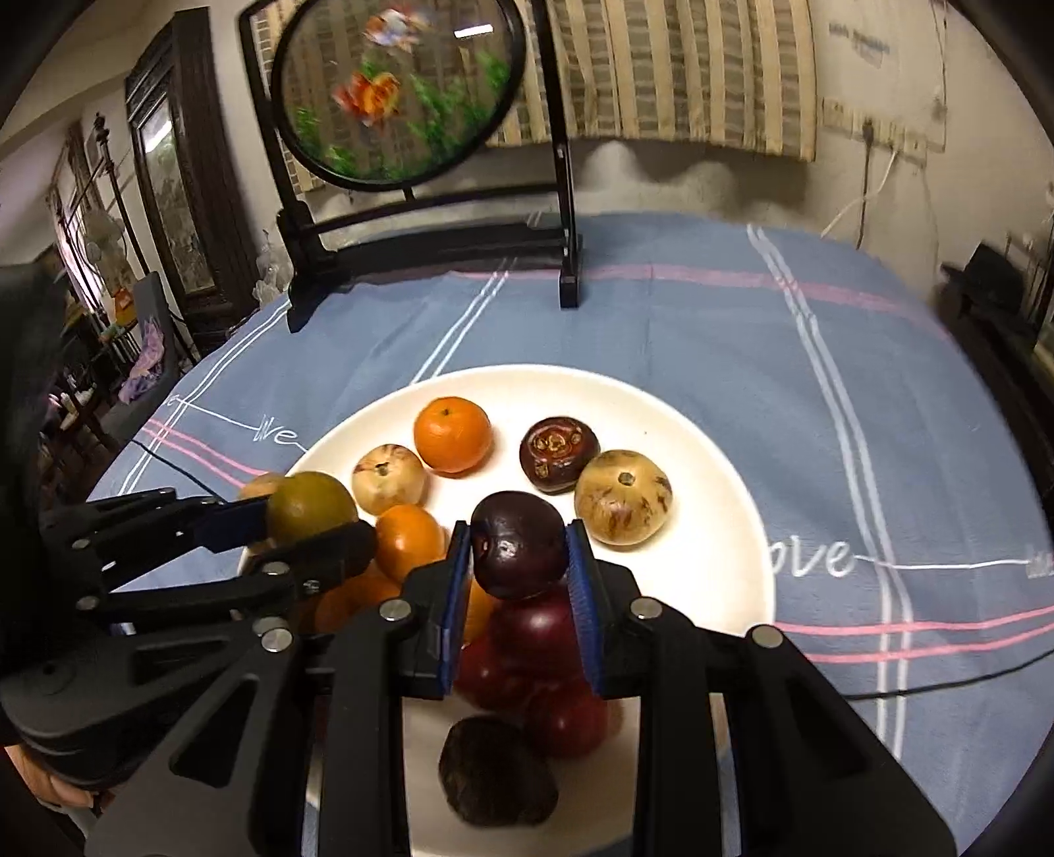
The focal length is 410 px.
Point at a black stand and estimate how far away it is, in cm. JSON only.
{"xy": [514, 242], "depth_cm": 39.6}
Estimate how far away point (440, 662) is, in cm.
6.7
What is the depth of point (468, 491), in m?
0.220
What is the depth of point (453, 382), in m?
0.249
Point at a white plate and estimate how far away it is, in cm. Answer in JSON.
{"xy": [704, 563], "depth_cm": 16.1}
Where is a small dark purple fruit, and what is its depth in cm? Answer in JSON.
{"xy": [558, 447], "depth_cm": 20.5}
